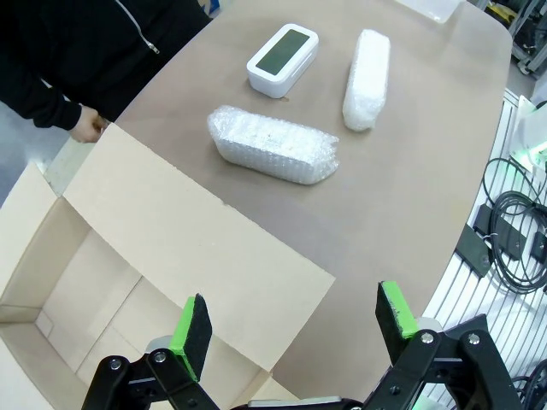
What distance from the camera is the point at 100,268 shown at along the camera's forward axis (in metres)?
0.425

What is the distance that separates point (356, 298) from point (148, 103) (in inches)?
18.53

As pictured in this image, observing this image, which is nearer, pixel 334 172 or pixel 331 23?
pixel 334 172

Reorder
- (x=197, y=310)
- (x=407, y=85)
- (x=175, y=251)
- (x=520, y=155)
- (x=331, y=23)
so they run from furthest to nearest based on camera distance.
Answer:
1. (x=520, y=155)
2. (x=331, y=23)
3. (x=407, y=85)
4. (x=175, y=251)
5. (x=197, y=310)

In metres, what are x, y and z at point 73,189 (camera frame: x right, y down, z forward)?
(-0.261, -0.025, 0.348)

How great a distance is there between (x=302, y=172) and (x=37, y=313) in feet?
1.655

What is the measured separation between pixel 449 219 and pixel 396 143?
0.147m

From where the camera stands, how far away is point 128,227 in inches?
12.97

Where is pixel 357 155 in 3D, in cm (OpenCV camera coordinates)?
(13.0, -8.1, 46.0)

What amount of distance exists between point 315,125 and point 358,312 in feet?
0.952

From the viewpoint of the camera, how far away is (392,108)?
1.576 feet

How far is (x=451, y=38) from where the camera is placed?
526mm

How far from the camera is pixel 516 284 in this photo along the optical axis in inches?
19.80

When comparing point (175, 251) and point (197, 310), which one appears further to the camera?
point (175, 251)

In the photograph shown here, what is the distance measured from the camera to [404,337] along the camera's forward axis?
9.9 cm

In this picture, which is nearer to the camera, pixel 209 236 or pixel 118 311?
pixel 209 236

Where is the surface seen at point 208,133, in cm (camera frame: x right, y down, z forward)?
(-10.2, -11.9, 47.9)

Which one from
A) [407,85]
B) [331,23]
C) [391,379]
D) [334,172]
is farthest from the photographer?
[331,23]

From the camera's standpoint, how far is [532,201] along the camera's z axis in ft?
1.843

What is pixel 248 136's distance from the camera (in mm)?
387

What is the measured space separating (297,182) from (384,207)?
0.133 meters

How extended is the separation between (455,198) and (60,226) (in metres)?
0.607

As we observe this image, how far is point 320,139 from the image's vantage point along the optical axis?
38.3 cm
